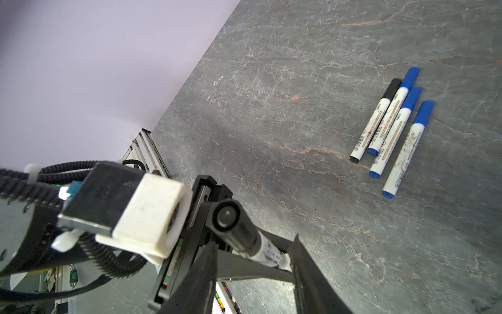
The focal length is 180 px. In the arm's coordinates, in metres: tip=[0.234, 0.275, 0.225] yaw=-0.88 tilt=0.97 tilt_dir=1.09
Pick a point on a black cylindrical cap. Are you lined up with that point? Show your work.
Black cylindrical cap: pixel (394, 84)
Going straight down, the gripper lands at: (322, 237)
Error right in the image ≈ 0.139 m
Error up in the image ≈ 0.202 m
Image right, in the arm's axes = (cos(yaw), sin(yaw)) = (cos(-0.88), sin(-0.88)) = (0.637, -0.771)
Image up, in the arm's axes = (-sin(yaw), cos(yaw)) = (0.771, 0.637)
Move = error right × image right + error up × image up = 0.139 × (0.637, -0.771) + 0.202 × (0.771, 0.637) = (0.244, 0.022) m
New position = tip + move = (0.234, 0.275) + (0.244, 0.022) = (0.478, 0.297) m
Distance to move = √(0.244² + 0.022²) = 0.245 m
Lined up (within 0.02 m)? 0.245 ≥ 0.02, so no
